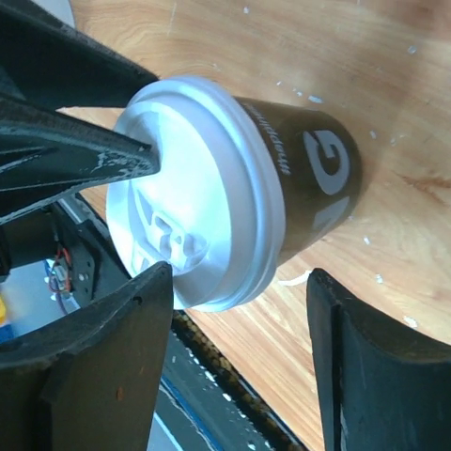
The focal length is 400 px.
In this image, how far are the gripper's fingertips from the white lid seen at (194, 215)? Give it in inches. Tell me briefly.
The white lid seen at (194, 215) lies roughly 1.1 inches from the fingertips.

